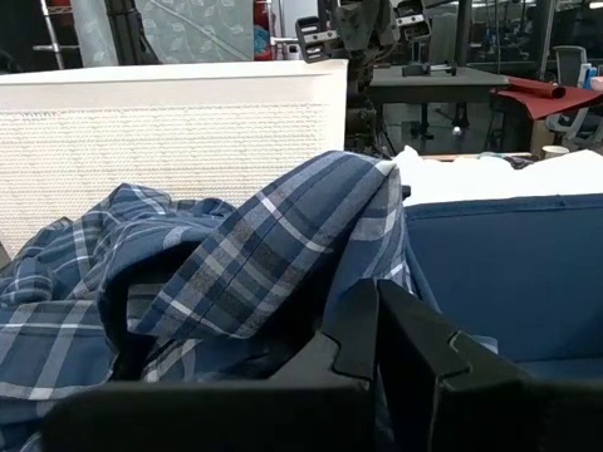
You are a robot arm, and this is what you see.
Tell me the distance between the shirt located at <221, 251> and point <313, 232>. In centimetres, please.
I get 2.8 cm.

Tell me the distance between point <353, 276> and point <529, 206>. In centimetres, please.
I get 23.1 cm.

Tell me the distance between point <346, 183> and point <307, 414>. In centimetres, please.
I get 8.2 cm.

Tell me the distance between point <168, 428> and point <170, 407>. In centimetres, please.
I get 0.2 cm.

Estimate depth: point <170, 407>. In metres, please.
About 0.034 m.

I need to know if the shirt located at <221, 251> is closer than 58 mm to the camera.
No.

